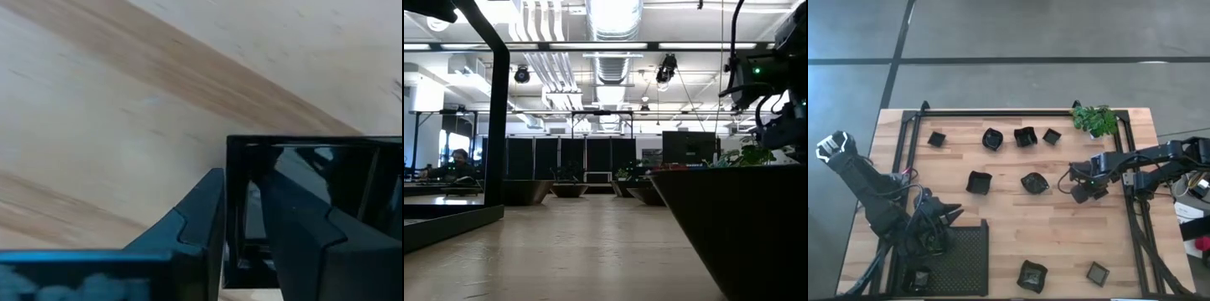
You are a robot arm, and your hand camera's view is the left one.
How far am I from the small square black plate located at <348, 186>, measured at the fingertips? No need to be exact. -> The straight-line distance between the gripper tips and the small square black plate located at <348, 186> is 3 centimeters.
